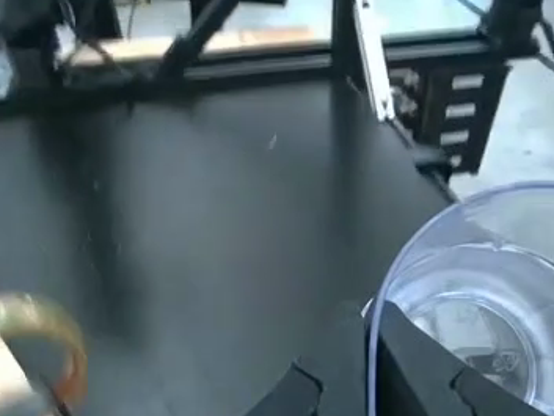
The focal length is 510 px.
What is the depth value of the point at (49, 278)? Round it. 40 cm.
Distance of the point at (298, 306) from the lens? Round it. 37 cm.
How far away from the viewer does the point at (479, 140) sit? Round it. 80 cm.
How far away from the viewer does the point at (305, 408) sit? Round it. 6 cm.
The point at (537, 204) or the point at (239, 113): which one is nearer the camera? The point at (537, 204).
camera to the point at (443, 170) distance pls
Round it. 52 cm.
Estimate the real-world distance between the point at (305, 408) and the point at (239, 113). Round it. 55 cm.
